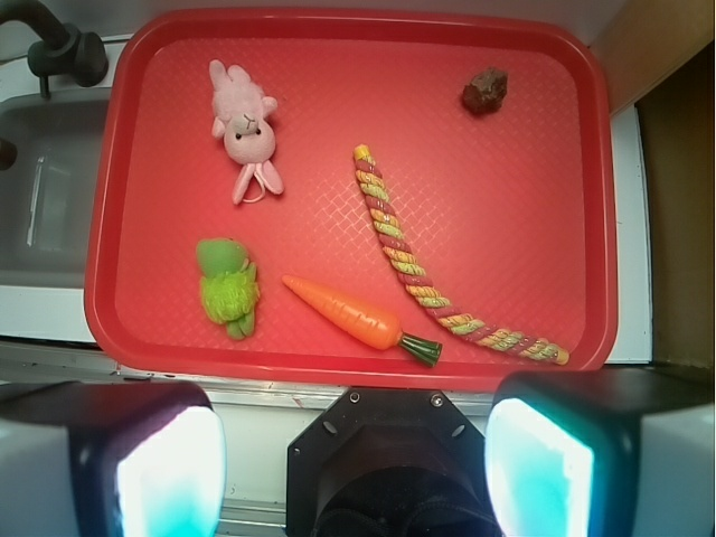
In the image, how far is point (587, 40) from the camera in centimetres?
30.2

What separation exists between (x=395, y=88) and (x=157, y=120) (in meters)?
0.210

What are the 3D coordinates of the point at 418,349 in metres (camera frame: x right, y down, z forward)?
(0.057, 0.055, 0.266)

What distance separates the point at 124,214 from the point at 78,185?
68 millimetres

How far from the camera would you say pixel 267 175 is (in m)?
0.293

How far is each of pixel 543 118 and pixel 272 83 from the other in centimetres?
23.4

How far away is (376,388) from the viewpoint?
0.886ft

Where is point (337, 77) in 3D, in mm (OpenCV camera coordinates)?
(-2, -169, 312)

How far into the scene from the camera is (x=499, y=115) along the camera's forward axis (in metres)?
0.304

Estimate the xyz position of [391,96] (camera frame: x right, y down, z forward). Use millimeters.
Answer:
(43, -150, 309)

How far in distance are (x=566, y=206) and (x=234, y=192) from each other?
27.2 centimetres

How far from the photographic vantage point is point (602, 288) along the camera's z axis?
0.904 ft

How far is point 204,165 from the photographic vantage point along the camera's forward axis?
0.309m

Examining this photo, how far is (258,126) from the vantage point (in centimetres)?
28.6

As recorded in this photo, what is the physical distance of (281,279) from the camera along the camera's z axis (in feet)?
0.960

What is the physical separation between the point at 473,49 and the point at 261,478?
40.2cm

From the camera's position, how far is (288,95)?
312 mm

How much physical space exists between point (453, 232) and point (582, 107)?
16.0cm
